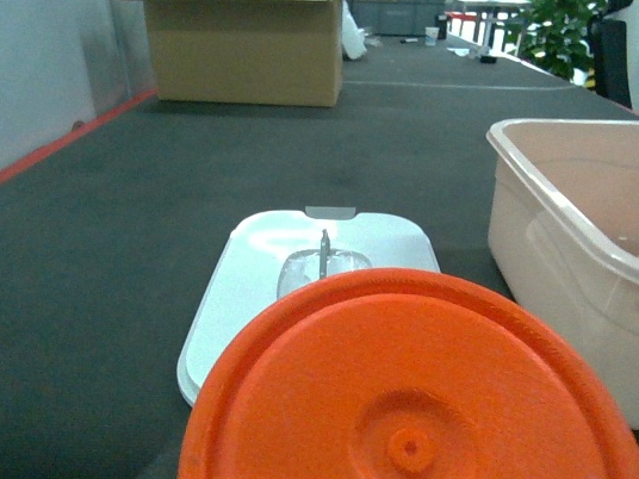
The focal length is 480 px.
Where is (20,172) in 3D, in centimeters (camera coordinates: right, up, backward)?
(-49.5, 11.2, -80.0)

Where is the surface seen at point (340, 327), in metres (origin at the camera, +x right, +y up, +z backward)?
(0.003, -0.013, -0.072)

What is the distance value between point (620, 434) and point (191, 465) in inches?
2.38

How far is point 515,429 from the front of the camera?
0.068m

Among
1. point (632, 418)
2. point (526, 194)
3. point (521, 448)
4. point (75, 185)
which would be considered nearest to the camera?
point (521, 448)

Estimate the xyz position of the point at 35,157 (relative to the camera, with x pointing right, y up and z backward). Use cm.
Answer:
(-52.3, 15.0, -88.8)

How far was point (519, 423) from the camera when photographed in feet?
0.225

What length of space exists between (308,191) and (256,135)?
0.312 metres

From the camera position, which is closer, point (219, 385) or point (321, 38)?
point (219, 385)

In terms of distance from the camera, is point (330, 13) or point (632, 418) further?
point (330, 13)

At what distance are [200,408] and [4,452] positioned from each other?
0.358 metres

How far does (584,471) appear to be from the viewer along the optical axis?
0.209 ft

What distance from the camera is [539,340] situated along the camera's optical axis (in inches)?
2.76

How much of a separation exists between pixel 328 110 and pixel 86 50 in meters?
0.566

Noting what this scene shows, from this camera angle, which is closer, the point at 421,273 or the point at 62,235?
the point at 421,273

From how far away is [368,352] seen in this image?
73mm

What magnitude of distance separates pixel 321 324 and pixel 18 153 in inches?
39.06

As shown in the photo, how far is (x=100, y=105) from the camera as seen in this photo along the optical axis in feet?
3.830

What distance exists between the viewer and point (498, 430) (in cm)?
6.9

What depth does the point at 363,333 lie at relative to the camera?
0.238ft

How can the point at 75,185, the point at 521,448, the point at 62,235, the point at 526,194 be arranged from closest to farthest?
the point at 521,448 < the point at 526,194 < the point at 62,235 < the point at 75,185

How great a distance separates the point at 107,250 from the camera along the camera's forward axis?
0.568 metres
